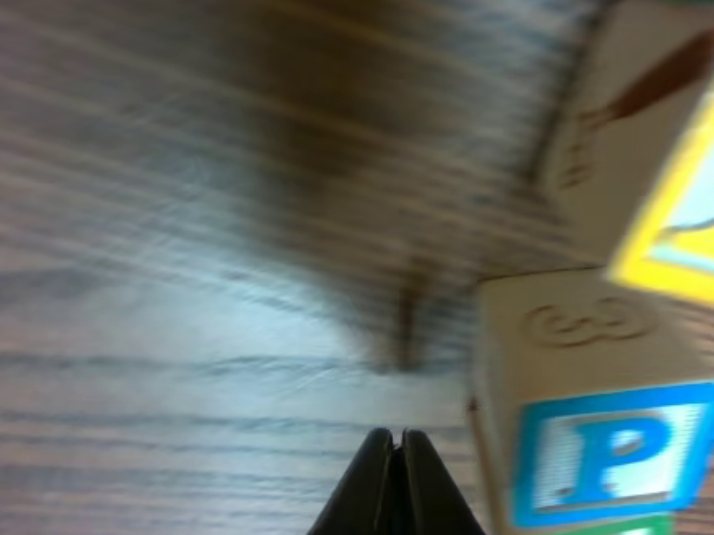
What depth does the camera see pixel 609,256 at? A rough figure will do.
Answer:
6cm
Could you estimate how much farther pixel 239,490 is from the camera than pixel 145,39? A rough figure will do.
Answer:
5cm
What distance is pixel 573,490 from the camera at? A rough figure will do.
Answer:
8cm
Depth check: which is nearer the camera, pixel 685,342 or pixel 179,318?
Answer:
pixel 685,342
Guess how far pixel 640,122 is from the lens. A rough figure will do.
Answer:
6cm
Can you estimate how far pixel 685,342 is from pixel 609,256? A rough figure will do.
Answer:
3cm
